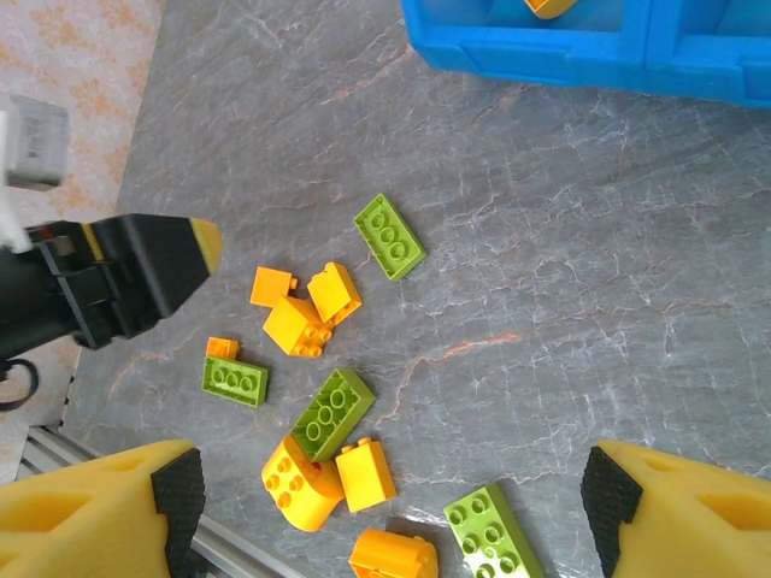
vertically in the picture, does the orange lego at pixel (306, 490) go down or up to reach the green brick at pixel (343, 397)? Up
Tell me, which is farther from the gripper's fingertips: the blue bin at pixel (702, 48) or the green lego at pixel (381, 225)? The green lego
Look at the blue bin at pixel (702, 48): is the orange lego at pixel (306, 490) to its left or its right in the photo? Left
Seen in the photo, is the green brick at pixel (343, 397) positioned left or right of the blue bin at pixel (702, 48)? Left
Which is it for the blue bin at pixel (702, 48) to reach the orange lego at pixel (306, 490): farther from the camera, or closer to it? Farther
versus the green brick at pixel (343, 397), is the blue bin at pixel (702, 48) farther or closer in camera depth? Closer
